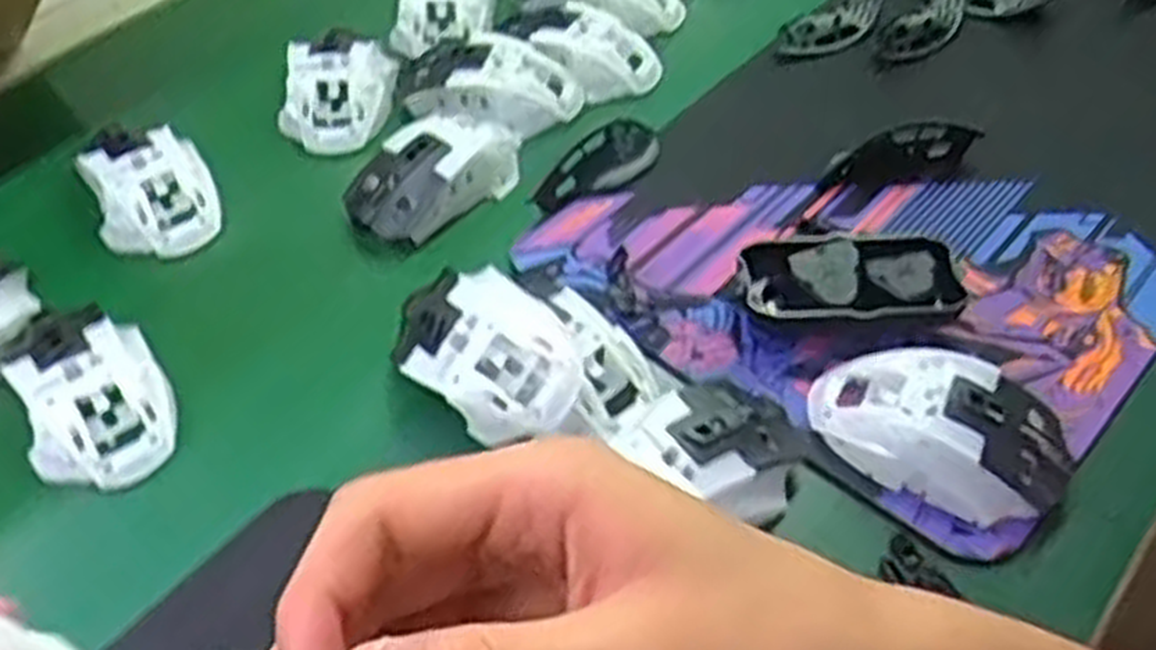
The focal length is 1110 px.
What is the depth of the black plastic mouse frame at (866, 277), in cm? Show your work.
Edge pixels: (737, 278), (961, 278)
Actual size ~ 11.3 cm
Size in pixels = 961 - 737 = 224 px
Depth = focal length * actual size / size in pixels = 1110 * 11.3 / 224 = 56.0 cm
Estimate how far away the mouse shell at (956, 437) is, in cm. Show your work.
Edge pixels: (818, 377), (1068, 482)
Actual size ~ 12.3 cm
Size in pixels = sqrt((1068 - 818)**2 + (482 - 377)**2) = 271 px
Depth = focal length * actual size / size in pixels = 1110 * 12.3 / 271 = 50.4 cm
